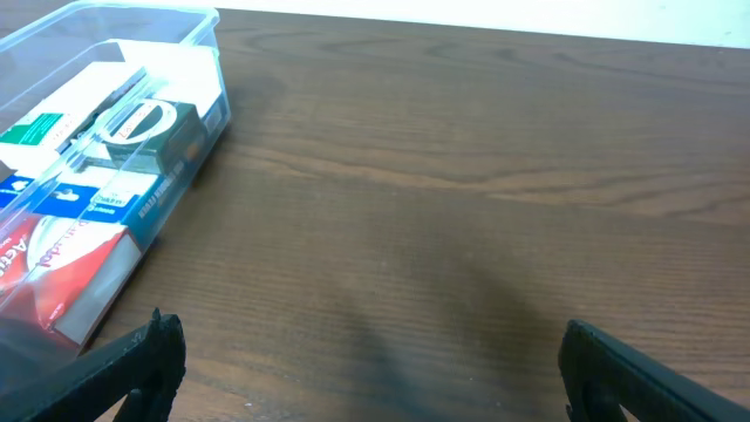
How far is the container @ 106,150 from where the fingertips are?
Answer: ~27.1 centimetres.
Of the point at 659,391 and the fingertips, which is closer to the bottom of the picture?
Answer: The point at 659,391.
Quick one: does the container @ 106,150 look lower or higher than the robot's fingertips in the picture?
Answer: Higher.
